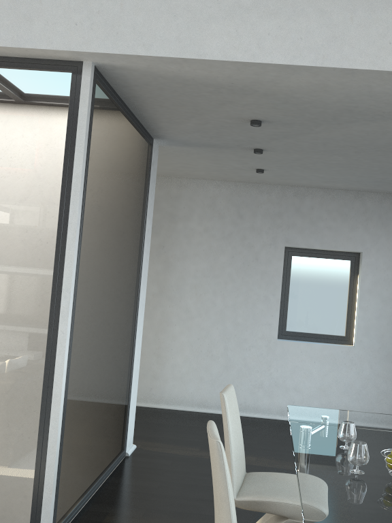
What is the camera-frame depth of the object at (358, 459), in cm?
271.7
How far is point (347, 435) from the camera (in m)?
3.066
